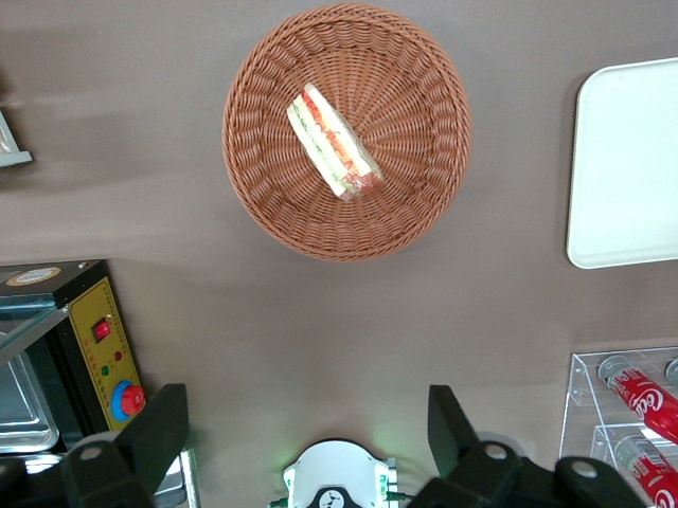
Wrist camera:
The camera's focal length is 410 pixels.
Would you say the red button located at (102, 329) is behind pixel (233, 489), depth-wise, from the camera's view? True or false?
false
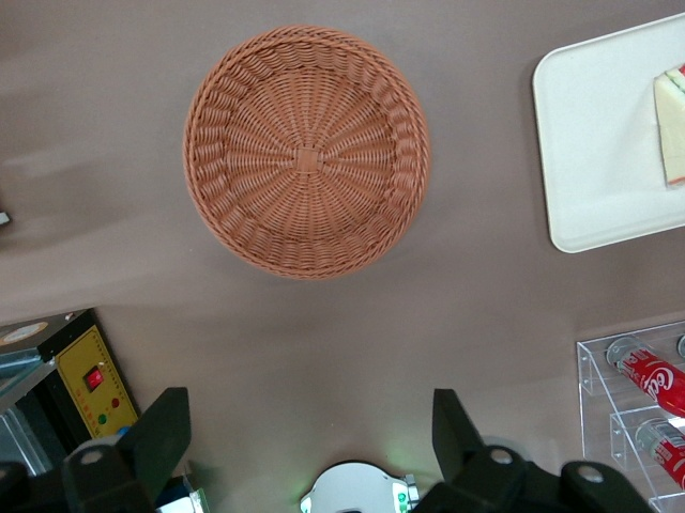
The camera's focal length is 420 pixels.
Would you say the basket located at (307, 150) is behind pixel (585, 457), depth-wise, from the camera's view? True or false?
false
